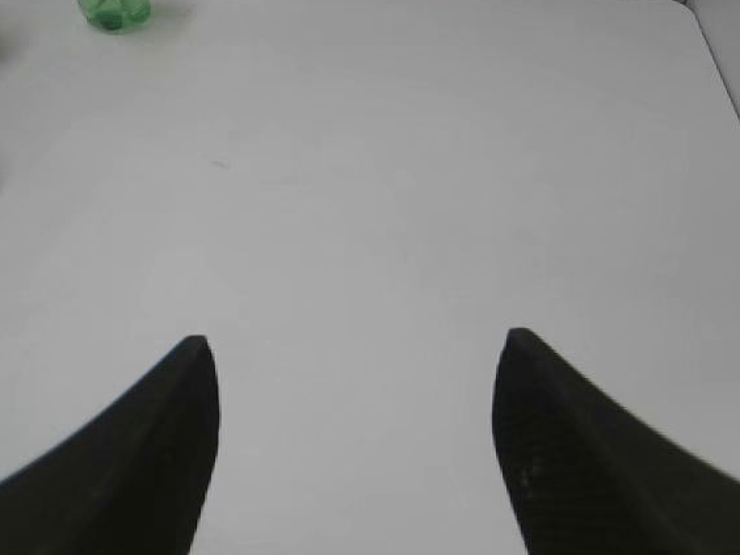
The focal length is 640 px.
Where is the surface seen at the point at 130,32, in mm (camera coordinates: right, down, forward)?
(-209, -215, 559)

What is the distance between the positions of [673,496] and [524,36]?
579mm

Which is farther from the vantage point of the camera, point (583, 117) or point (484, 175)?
point (583, 117)

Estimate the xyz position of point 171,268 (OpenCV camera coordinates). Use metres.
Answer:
(-0.127, -0.006, 0.411)

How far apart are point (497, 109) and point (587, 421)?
465 mm

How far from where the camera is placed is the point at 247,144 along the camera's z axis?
48.2 centimetres

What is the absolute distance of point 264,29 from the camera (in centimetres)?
57.1

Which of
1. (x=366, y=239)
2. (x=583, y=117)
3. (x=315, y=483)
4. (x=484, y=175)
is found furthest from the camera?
(x=583, y=117)

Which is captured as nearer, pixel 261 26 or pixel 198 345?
pixel 198 345

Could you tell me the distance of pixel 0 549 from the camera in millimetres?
61

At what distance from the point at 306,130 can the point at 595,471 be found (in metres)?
0.443

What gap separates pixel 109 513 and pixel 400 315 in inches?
12.99

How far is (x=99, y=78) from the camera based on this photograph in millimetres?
520

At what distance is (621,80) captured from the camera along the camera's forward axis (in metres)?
0.551

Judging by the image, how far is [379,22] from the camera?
1.924 feet

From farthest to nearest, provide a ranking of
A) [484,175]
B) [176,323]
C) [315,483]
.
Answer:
[484,175] → [176,323] → [315,483]

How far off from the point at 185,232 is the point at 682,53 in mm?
466

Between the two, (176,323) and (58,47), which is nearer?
(176,323)

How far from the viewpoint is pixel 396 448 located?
0.349m

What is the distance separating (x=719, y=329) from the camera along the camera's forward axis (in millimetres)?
404

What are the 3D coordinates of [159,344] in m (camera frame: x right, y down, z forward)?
(-0.123, 0.039, 0.378)

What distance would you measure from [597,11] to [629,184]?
23.4 cm

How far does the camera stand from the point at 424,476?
341 mm
